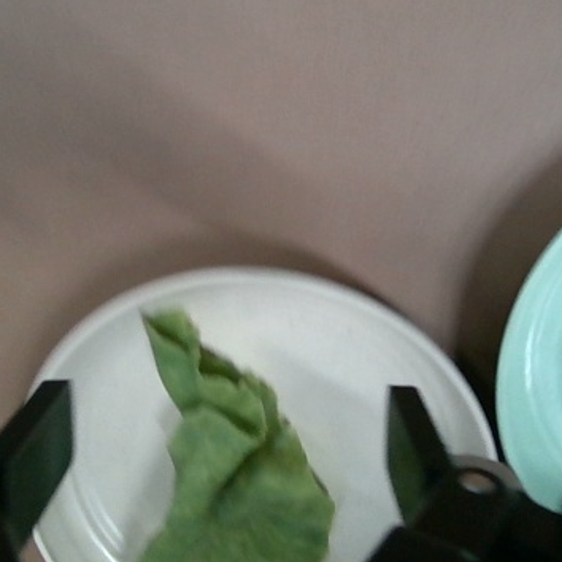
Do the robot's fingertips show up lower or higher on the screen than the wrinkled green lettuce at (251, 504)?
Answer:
Higher.
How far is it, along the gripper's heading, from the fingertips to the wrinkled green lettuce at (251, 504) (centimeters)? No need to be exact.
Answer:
About 8cm.
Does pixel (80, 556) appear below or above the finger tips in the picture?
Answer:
Below.
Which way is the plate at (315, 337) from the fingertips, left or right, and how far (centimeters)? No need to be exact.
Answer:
Right by 3cm.
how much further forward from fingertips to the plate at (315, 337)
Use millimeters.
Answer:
About 88mm.
